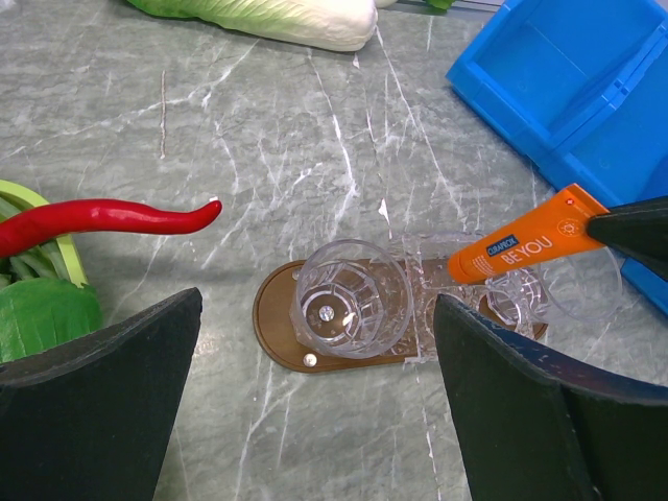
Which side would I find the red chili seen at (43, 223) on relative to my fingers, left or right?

Easy: left.

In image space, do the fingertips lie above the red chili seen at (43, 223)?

No.

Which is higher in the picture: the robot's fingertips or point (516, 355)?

The robot's fingertips are higher in the picture.

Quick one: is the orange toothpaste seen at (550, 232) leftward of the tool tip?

No.

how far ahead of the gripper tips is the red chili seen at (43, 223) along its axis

About 9.7 centimeters, forward only.

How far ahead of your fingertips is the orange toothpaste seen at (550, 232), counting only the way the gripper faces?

The orange toothpaste seen at (550, 232): 8.8 centimeters.

